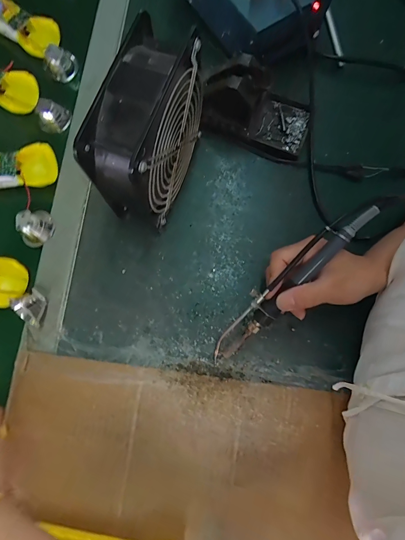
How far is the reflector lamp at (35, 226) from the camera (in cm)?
37.2
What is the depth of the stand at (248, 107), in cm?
35.0
